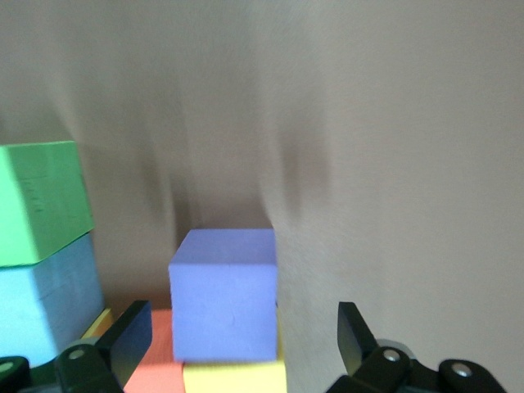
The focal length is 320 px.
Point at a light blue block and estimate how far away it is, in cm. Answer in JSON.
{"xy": [51, 299], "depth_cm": 18.1}
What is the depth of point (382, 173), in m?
0.22
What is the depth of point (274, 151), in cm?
21.2
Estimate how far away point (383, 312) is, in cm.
24.0
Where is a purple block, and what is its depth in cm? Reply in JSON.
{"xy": [223, 269], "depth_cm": 15.2}
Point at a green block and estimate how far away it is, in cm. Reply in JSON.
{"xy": [44, 204], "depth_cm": 17.7}
